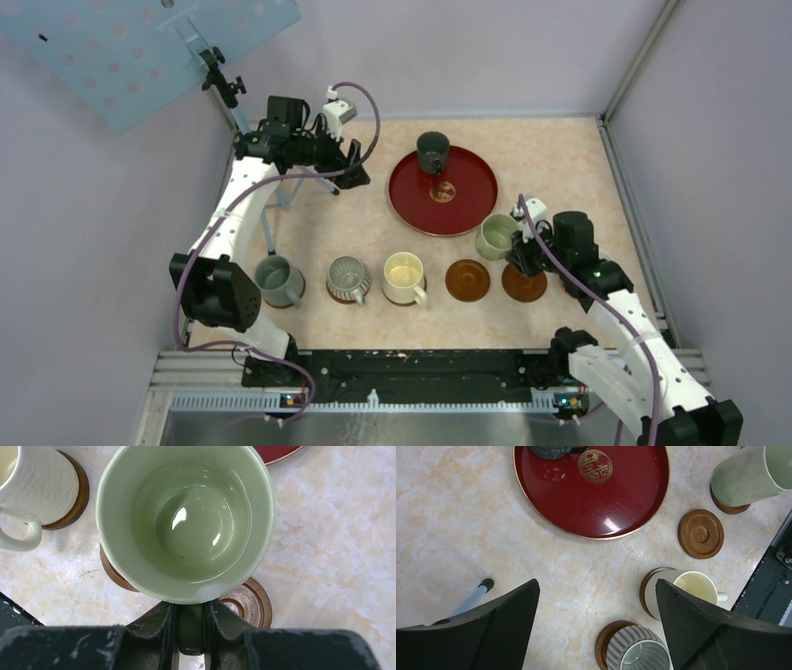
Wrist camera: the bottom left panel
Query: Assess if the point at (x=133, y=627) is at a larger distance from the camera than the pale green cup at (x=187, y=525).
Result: no
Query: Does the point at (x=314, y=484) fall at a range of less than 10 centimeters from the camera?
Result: no
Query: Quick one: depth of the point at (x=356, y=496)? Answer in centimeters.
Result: 26 centimeters or so.
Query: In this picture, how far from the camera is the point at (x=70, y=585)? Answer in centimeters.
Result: It's about 27 centimeters away.
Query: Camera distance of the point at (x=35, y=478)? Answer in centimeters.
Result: I'd say 20 centimeters.
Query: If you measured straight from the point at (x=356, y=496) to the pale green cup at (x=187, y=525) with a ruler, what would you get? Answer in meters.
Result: About 0.25 meters, straight-line.
